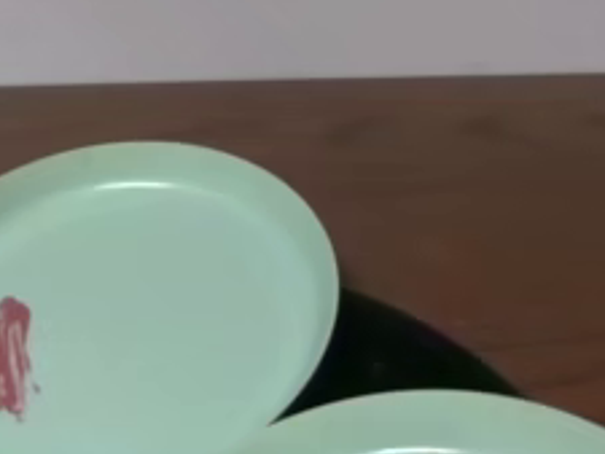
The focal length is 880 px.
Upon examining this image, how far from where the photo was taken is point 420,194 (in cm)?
47.0

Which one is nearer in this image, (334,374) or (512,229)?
(334,374)

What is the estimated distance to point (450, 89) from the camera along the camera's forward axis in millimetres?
579

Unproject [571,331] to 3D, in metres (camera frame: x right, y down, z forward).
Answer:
(0.114, 0.044, 0.371)

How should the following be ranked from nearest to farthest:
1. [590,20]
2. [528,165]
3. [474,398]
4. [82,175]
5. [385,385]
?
[474,398], [385,385], [82,175], [528,165], [590,20]

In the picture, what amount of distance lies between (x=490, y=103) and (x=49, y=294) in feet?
1.048

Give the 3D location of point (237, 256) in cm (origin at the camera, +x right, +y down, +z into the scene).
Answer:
(-2.8, 1.2, 37.3)

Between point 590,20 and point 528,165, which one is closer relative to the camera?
point 528,165

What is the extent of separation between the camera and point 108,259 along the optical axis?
1.237 ft

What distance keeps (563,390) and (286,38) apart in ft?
1.083

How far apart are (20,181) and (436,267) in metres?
0.195

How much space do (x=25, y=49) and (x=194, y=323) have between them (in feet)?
1.062

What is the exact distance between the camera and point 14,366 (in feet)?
1.103

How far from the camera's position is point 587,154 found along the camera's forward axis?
499 mm

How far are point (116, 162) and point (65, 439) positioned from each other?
138 mm

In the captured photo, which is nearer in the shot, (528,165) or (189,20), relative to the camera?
(528,165)

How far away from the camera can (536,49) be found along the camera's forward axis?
23.21 inches

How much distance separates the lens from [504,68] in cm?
59.7

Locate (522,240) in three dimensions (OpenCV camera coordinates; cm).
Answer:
(10.8, 0.6, 43.0)

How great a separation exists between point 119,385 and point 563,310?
0.191 meters

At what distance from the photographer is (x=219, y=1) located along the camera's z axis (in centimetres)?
57.2

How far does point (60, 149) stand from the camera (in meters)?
0.525

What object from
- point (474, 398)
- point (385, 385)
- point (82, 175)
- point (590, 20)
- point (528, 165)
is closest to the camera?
point (474, 398)
